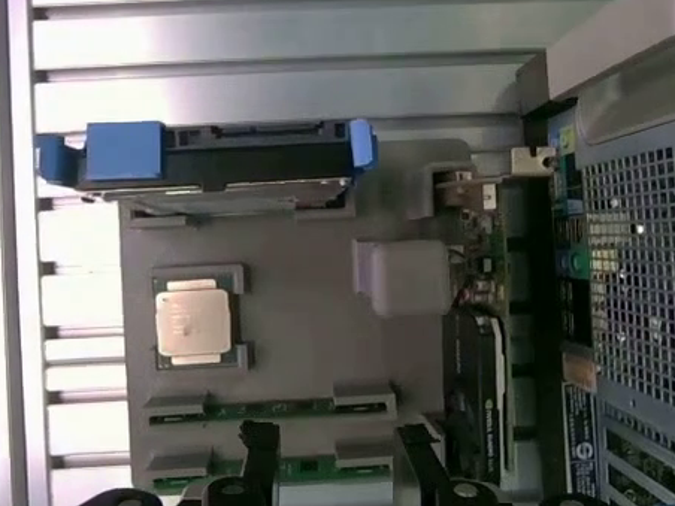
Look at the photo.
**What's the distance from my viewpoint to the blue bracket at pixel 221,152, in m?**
The distance between the lens and the blue bracket at pixel 221,152 is 0.209 m.

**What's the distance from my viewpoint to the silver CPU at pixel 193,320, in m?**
The distance between the lens and the silver CPU at pixel 193,320 is 0.341 m.

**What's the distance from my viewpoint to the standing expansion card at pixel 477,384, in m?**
The distance between the lens and the standing expansion card at pixel 477,384 is 0.297 m.

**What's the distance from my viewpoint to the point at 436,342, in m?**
The distance between the lens and the point at 436,342 is 0.366 m.

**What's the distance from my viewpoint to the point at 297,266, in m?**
The distance between the lens and the point at 297,266 is 0.359 m.

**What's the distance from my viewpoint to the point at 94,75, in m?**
The distance between the lens and the point at 94,75 is 0.356 m.

